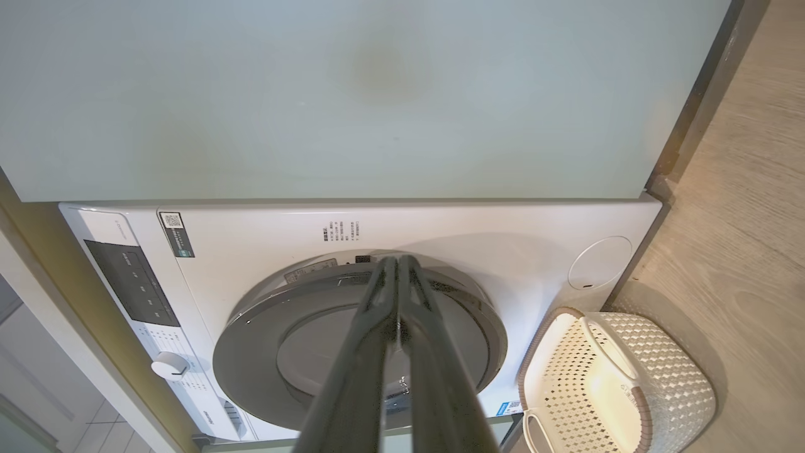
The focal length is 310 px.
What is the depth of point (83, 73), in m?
0.261
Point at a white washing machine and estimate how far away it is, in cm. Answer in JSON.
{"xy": [236, 279], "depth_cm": 40.5}
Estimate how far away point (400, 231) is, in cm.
39.8
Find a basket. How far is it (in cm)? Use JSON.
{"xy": [605, 391], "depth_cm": 57.6}
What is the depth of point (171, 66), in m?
0.270
